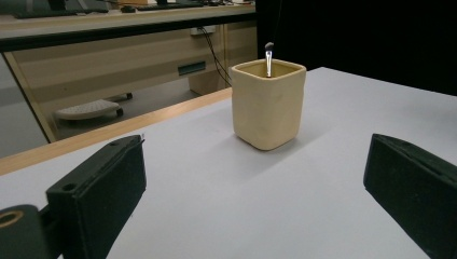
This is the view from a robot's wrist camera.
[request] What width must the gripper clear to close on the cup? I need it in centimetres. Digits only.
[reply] 9.8
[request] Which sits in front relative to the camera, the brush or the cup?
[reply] cup
